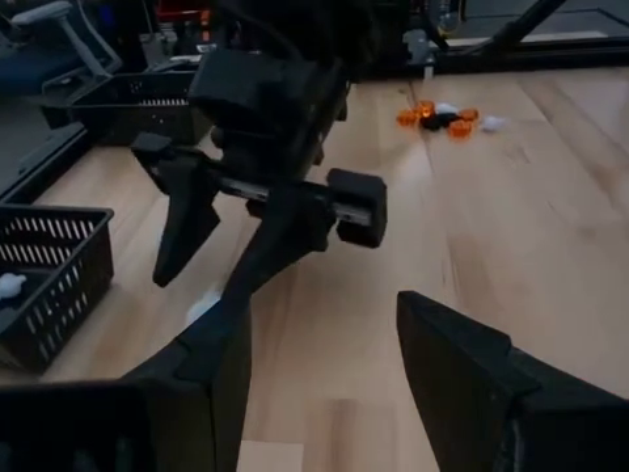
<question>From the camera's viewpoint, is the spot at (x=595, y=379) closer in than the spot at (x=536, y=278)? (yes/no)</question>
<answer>yes</answer>
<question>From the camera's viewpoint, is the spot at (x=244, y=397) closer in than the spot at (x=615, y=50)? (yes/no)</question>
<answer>yes</answer>
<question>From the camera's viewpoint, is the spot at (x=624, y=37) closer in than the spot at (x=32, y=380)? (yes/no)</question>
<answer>no</answer>
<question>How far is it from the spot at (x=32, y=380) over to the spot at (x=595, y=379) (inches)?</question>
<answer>12.5 inches</answer>
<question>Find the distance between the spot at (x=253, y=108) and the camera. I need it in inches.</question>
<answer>9.0 inches</answer>
